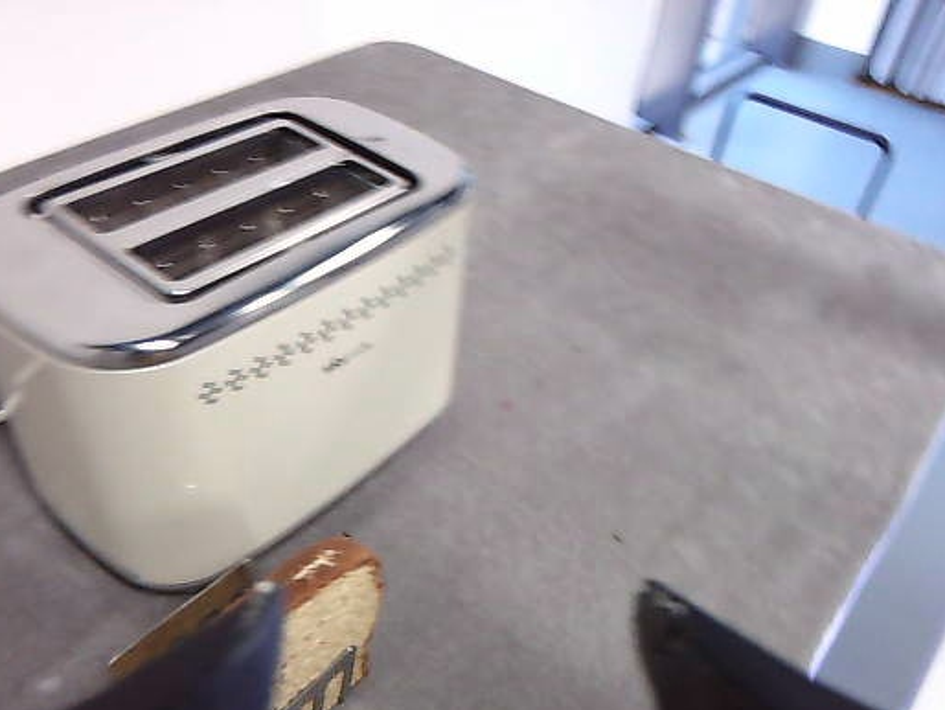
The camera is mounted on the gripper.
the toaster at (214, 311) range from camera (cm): 35.1
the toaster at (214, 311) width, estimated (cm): 25.2
